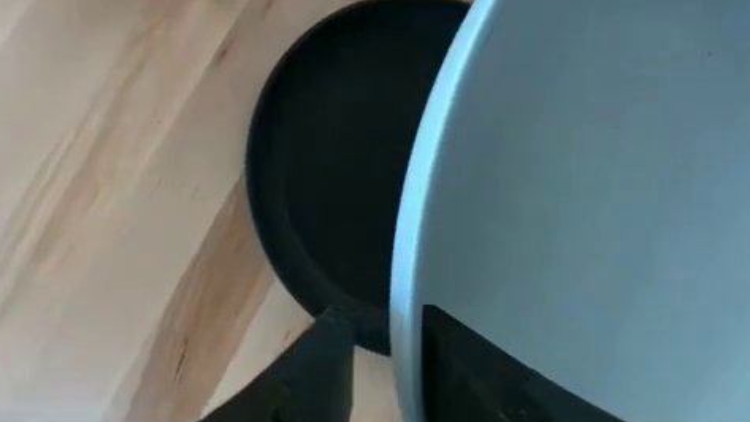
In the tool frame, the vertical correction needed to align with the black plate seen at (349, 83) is 4 cm up.
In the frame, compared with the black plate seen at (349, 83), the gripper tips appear lower.
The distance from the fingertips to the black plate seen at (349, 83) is 21 cm.
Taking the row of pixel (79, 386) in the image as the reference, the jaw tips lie above it.
